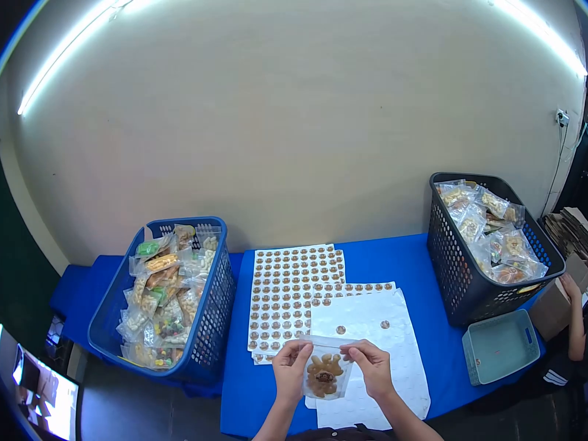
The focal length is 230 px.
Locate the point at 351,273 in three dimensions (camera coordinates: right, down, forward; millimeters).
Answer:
(229, 215, 877)

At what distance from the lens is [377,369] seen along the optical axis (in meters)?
0.281

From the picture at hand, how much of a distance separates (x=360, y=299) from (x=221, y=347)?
51.9 cm

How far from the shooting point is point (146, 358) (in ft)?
1.545

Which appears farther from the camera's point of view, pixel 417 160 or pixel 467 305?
pixel 417 160

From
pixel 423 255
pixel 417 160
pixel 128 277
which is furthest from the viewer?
pixel 423 255

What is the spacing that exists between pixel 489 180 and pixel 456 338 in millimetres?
699

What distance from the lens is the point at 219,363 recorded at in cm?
59.6

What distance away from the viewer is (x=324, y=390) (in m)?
0.334

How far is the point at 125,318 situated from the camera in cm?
56.6

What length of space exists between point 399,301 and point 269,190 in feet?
2.145

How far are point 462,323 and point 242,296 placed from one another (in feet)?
2.729

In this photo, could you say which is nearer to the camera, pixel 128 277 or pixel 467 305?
pixel 467 305

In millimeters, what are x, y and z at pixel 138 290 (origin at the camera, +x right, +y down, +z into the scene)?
(-540, 235, 612)

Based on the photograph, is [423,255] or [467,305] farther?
[423,255]

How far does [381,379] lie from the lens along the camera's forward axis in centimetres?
26.8

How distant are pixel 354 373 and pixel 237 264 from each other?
0.763 meters

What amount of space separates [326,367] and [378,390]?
10.1 cm

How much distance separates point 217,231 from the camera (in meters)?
0.772

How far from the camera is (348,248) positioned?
38.96 inches

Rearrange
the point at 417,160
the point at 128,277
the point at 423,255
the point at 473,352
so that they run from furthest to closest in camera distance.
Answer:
1. the point at 423,255
2. the point at 417,160
3. the point at 128,277
4. the point at 473,352

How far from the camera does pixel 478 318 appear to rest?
515 millimetres

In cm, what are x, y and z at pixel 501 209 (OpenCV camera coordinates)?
(79.3, -4.8, 58.9)
